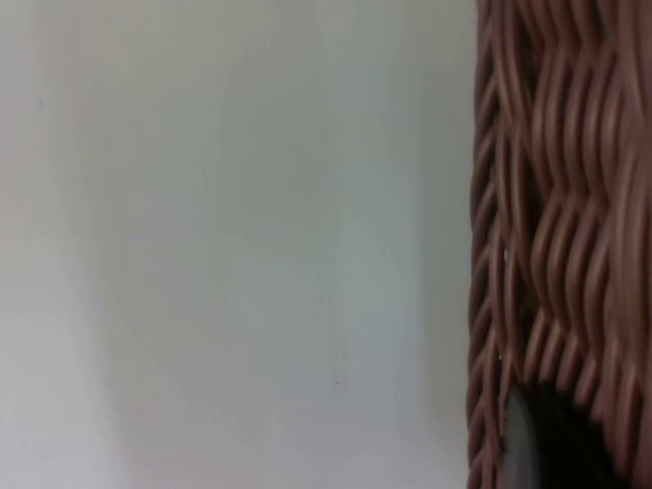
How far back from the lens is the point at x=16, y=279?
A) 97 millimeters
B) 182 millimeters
B
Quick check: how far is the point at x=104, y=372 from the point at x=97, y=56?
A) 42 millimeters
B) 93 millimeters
B
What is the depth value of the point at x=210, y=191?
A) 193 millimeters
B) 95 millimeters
A
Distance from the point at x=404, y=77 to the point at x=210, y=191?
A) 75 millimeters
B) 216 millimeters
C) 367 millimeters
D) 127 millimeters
A
